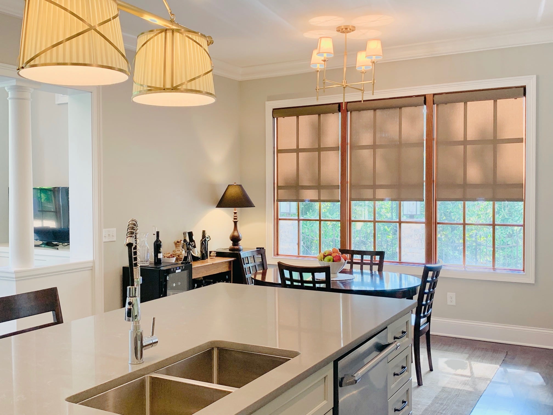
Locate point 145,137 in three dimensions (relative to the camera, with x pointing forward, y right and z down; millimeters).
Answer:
(4789, -1239, -666)

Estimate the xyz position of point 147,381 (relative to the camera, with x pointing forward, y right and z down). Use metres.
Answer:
(1.49, -0.38, 0.51)

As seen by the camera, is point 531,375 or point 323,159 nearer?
point 531,375

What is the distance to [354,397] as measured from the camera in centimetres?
181

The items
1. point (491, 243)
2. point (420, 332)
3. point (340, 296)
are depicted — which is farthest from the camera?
point (491, 243)

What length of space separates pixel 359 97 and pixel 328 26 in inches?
44.0

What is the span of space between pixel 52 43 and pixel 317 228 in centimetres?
464

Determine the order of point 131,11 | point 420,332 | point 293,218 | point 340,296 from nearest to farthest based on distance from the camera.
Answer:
point 131,11 < point 340,296 < point 420,332 < point 293,218

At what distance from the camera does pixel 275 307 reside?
2.25 meters

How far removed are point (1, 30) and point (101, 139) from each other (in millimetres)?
1078

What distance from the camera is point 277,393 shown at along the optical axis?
4.38 feet

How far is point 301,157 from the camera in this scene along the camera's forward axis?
5.74m

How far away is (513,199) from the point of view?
4695 mm

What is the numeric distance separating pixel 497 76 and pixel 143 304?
3945mm

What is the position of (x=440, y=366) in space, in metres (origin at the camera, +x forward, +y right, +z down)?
(4.12, 1.34, 1.29)

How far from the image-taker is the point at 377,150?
5.28 m

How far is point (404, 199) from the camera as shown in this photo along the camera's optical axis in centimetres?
515

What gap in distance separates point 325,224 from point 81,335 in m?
4.05

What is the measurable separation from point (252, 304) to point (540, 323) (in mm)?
3476

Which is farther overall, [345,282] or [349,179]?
[349,179]

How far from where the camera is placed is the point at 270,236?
5.94 meters

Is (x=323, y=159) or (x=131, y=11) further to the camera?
(x=323, y=159)

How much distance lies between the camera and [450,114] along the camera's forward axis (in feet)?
16.2
